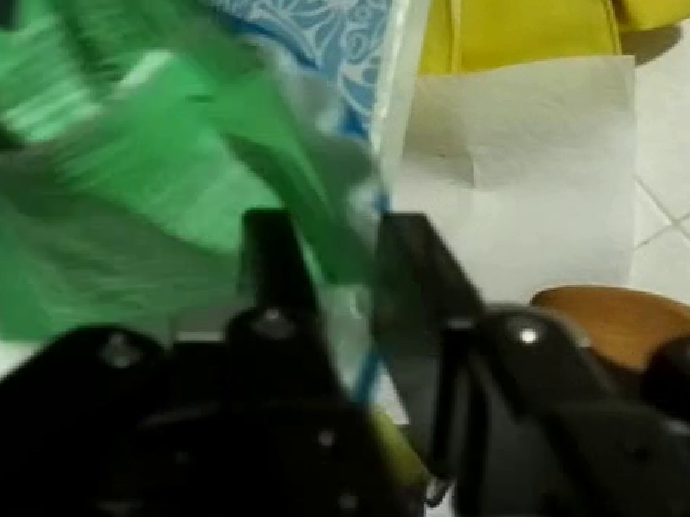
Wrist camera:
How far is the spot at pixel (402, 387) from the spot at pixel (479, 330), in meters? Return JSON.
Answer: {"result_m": 0.02}
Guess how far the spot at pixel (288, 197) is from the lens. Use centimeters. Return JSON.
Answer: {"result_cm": 18}
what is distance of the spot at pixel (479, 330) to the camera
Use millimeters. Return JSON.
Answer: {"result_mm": 131}
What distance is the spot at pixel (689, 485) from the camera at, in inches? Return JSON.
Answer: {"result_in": 4}
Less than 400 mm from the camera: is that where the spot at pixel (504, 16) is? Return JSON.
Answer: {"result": false}
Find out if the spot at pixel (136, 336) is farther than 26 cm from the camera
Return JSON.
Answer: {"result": false}
